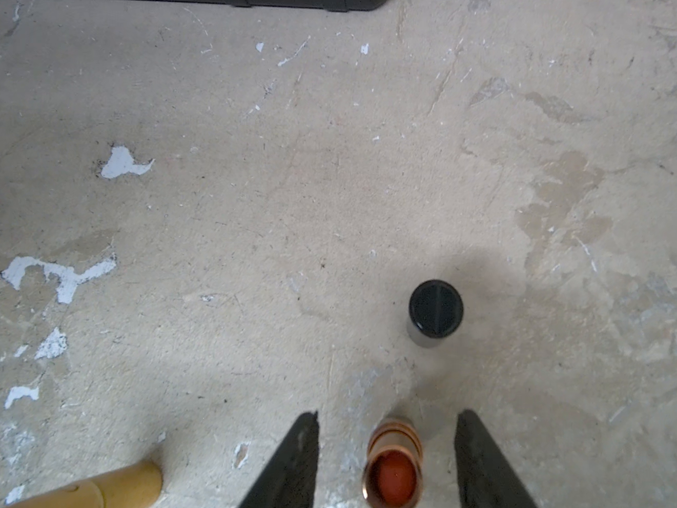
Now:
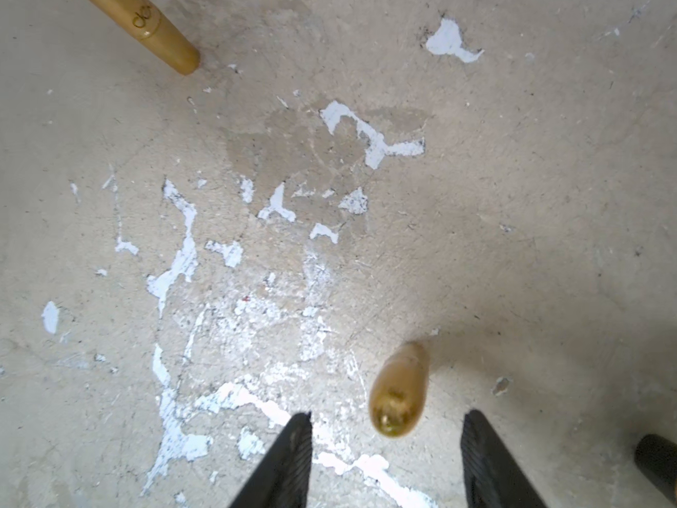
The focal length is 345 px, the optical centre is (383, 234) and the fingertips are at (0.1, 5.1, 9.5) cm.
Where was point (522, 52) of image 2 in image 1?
[187, 148]
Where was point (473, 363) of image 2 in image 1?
[208, 447]
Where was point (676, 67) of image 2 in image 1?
[307, 116]
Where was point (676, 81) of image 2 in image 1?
[310, 125]
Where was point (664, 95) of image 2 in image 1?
[305, 138]
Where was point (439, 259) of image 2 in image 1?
[152, 358]
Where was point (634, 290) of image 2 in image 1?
[329, 297]
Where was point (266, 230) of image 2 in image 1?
out of view
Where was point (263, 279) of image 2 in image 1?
out of view
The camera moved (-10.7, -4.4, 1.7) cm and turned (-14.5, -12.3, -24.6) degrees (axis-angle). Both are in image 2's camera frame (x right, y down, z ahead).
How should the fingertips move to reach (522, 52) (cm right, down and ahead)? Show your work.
In image 1: (187, 148)
Lens distortion: small
With the camera's turn undone = (187, 148) rotated by (14.5, 12.3, 24.6) degrees = (329, -4)
Shift in x = 329 - 522 = -193 px
Pixels from centre = 329 - 383 = -54 px
Depth = (focal length * move right - pixels from centre * move ahead) / shift = (345 * (-10.7) - (-54) * 1.7) / (-193) = (-3691.5 - (-91.8)) / (-193) = -3599.7 / (-193) = 18.7 cm
Right of the camera: about 7.5 cm
Down from the camera: about -9.2 cm
Offset = (right, down, depth) - fingertips = (7.5, -9.2, 18.7) - (0.1, 5.1, 9.5) = (7.4, -14.3, 9.2) cm
Would the fingertips close on that exact spot? no
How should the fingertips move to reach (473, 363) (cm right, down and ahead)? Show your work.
In image 1: (208, 447)
Lens distortion: small
With the camera's turn undone = (208, 447) rotated by (14.5, 12.3, 24.6) degrees = (260, 270)
Shift in x = 260 - 473 = -213 px
Pixels from centre = 260 - 383 = -123 px
Depth = (focal length * move right - pixels from centre * move ahead) / shift = (345 * (-10.7) - (-123) * 1.7) / (-213) = (-3691.5 - (-209.1)) / (-213) = -3482.4 / (-213) = 16.3 cm
Right of the camera: about 4.3 cm
Down from the camera: about 5.7 cm
Offset = (right, down, depth) - fingertips = (4.3, 5.7, 16.3) - (0.1, 5.1, 9.5) = (4.2, 0.6, 6.8) cm
Would the fingertips close on that exact spot? no
